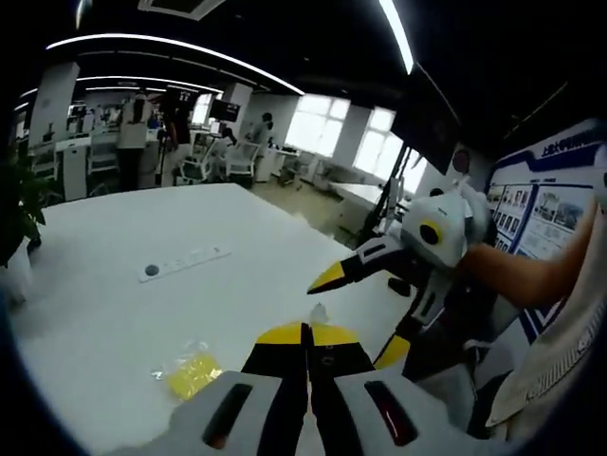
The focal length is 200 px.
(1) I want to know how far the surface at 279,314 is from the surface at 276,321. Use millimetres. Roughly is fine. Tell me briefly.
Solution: Somewhere around 23 mm.
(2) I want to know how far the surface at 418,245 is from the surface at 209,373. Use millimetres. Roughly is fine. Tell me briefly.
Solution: Somewhere around 336 mm.
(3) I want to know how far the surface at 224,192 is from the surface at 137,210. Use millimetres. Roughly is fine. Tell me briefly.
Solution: Somewhere around 509 mm.
